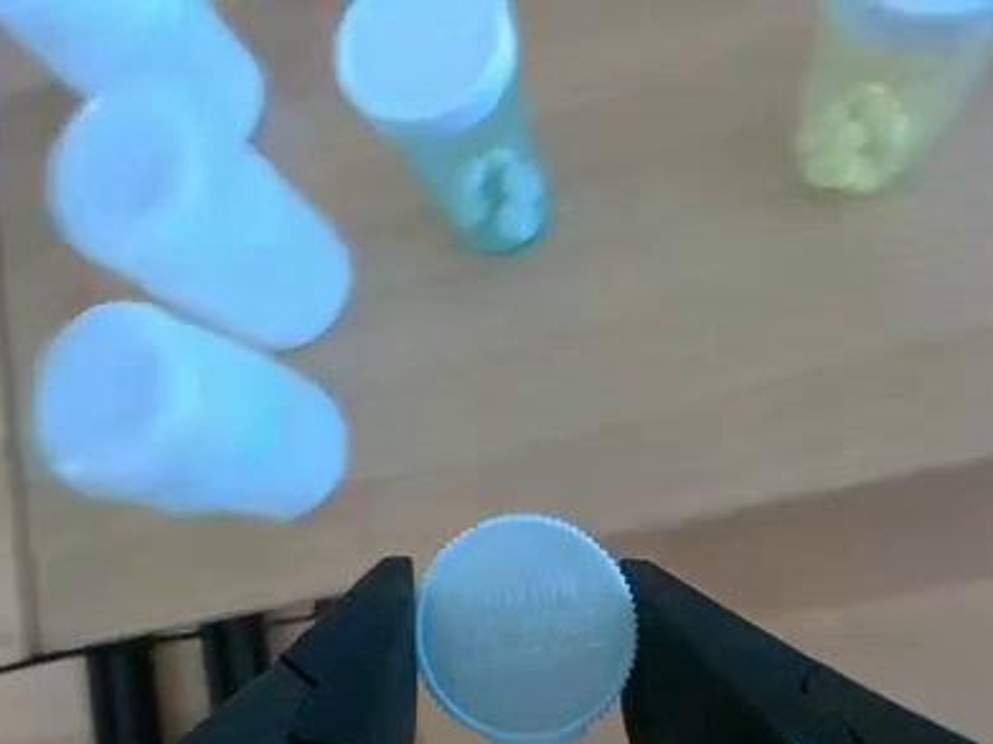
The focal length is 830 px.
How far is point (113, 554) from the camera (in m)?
0.195
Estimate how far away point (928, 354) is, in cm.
15.3
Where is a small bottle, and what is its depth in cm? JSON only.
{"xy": [902, 49], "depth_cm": 10.9}
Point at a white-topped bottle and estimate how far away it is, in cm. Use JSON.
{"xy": [179, 427], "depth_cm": 12.5}
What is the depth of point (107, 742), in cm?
33.2
